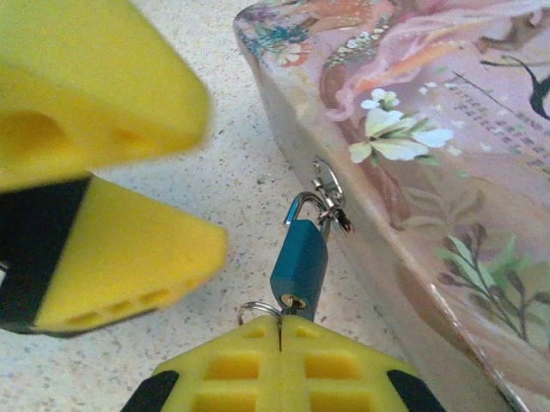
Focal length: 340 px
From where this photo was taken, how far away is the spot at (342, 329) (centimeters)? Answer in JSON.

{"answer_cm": 16.2}

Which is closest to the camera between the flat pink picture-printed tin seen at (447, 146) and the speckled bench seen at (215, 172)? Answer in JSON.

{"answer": "flat pink picture-printed tin"}

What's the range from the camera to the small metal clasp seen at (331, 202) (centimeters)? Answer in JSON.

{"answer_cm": 12.4}

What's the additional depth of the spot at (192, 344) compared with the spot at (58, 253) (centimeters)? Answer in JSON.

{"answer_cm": 6.1}

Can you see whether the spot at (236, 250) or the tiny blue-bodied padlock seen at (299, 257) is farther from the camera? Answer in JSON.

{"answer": "spot at (236, 250)"}

